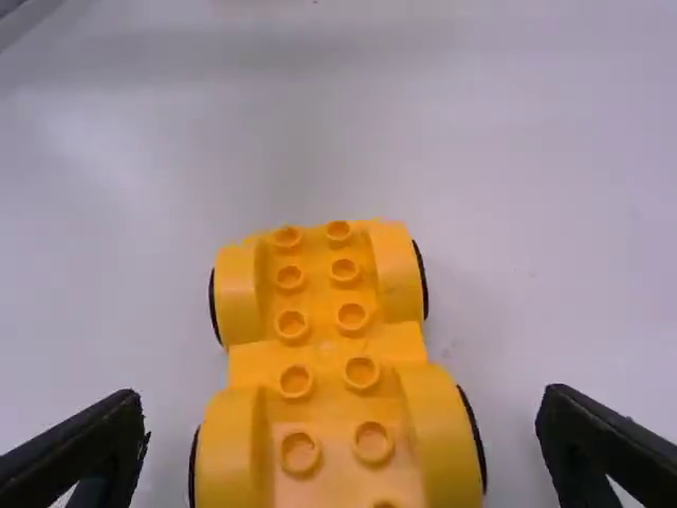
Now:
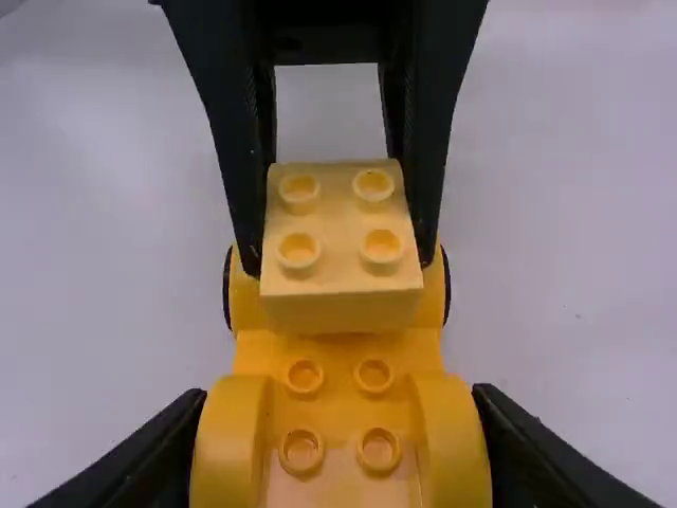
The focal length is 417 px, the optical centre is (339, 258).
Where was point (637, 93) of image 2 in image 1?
[595, 80]
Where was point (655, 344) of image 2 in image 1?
[598, 316]
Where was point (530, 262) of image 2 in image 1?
[484, 249]
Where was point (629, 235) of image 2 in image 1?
[580, 217]
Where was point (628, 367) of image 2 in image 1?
[572, 339]
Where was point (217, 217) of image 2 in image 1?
[196, 228]
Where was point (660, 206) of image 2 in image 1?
[611, 188]
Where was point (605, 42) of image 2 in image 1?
[567, 33]
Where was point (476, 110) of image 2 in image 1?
[439, 109]
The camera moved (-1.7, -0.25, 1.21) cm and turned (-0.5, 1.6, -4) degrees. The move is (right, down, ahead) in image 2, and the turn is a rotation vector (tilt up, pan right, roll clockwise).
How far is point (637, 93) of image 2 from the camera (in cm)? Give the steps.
In image 1: (595, 80)
Lens distortion: small
Without the rotation = (595, 80) rotated by (0.5, -1.6, 4) degrees = (592, 96)
Disparity in x = 592 - 637 = -45 px
Pixels from centre = 592 - 339 = 253 px
Depth = (focal length × move right - pixels from centre × move ahead) / disparity = (417 × (-1.7) - 253 × 1.21) / (-45) = (-708.9 - 306.13) / (-45) = -1015.03 / (-45) = 22.6 cm
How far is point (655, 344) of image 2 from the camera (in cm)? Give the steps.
In image 1: (598, 316)
Lens distortion: small
Without the rotation = (598, 316) rotated by (0.5, -1.6, 4) degrees = (577, 329)
Disparity in x = 577 - 655 = -78 px
Pixels from centre = 577 - 339 = 238 px
Depth = (focal length × move right - pixels from centre × move ahead) / disparity = (417 × (-1.7) - 238 × 1.21) / (-78) = (-708.9 - 287.98) / (-78) = -996.88 / (-78) = 12.8 cm
